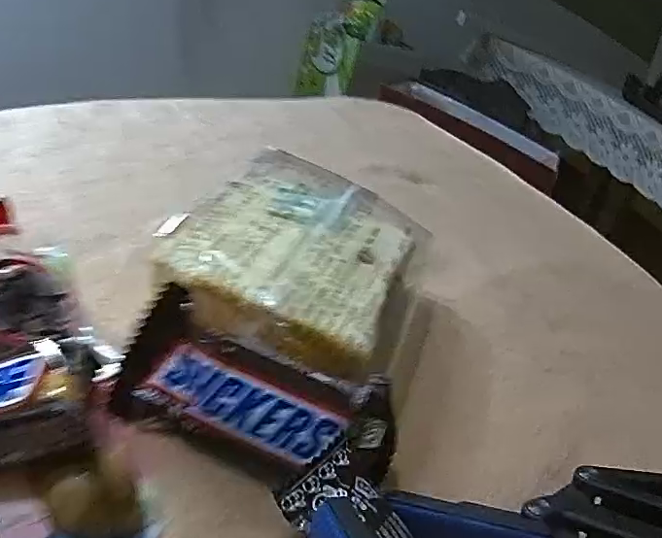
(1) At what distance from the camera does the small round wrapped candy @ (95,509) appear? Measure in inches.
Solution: Looks like 4.8 inches.
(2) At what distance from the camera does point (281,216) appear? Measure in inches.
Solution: Looks like 8.7 inches.
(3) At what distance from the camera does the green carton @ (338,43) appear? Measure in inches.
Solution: Looks like 38.3 inches.
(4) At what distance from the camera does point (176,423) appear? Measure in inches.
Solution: Looks like 6.5 inches.
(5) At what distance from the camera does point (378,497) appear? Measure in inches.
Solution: Looks like 5.8 inches.
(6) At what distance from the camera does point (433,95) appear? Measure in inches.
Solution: Looks like 39.8 inches.
